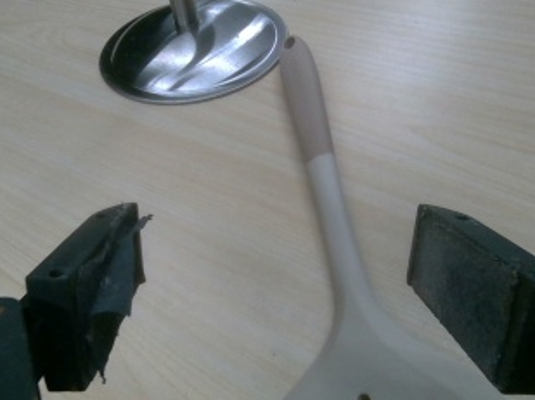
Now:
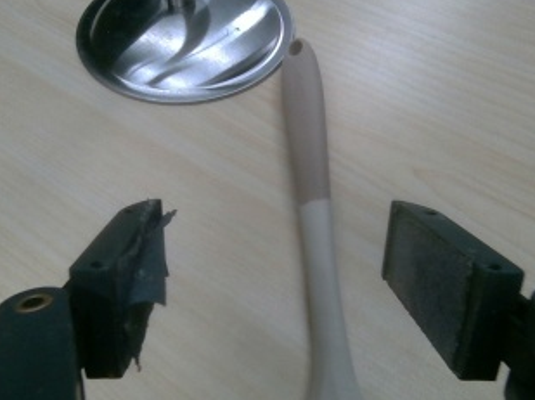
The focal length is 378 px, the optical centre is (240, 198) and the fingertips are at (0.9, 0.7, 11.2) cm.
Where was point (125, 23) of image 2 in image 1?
[141, 45]
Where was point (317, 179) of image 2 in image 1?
[319, 138]
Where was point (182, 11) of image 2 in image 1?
[188, 29]
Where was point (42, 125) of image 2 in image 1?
[75, 134]
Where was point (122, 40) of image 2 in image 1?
[139, 59]
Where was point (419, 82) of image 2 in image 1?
[418, 60]
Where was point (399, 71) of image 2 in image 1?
[397, 55]
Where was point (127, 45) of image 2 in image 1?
[145, 63]
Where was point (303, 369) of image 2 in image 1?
[327, 318]
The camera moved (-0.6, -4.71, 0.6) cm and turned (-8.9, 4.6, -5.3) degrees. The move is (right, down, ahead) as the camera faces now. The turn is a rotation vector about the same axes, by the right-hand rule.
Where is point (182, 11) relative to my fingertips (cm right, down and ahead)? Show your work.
Same point in image 1: (188, 29)
Lens distortion: small
Without the rotation = (188, 29) rotated by (8.9, -4.6, 5.3) degrees = (171, -56)
Shift in y = -56 - 11 = -67 px
Pixels from centre = -56 - 198 = -254 px
Depth = (focal length * move down - pixels from centre * move ahead) / shift = (378 * (-4.71) - (-254) * 0.6) / (-67) = (-1780.38 - (-152.4)) / (-67) = -1627.98 / (-67) = 24.3 cm
Right of the camera ≈ -3.7 cm
Down from the camera ≈ -12.2 cm
Offset = (right, down, depth) - fingertips = (-3.7, -12.2, 24.3) - (0.9, 0.7, 11.2) = (-4.6, -12.9, 13.1) cm
Would closing now pinch that exact spot? no
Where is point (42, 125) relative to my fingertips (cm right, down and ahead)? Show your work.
Same point in image 1: (75, 134)
Lens distortion: small
Without the rotation = (75, 134) rotated by (8.9, -4.6, 5.3) degrees = (39, 49)
Shift in y = 49 - 125 = -76 px
Pixels from centre = 49 - 198 = -149 px
Depth = (focal length * move down - pixels from centre * move ahead) / shift = (378 * (-4.71) - (-149) * 0.6) / (-76) = (-1780.38 - (-89.4)) / (-76) = -1690.98 / (-76) = 22.2 cm
Right of the camera = (x - centre x) * depth / focal length = (42 - 240) * 22.2 / 378 = -11.6 cm
Down from the camera = (y - centre y) * depth / focal length = (125 - 198) * 22.2 / 378 = -4.3 cm
Offset = (right, down, depth) - fingertips = (-11.6, -4.3, 22.2) - (0.9, 0.7, 11.2) = (-12.5, -5.0, 11.0) cm
Would closing now pinch that exact spot? no
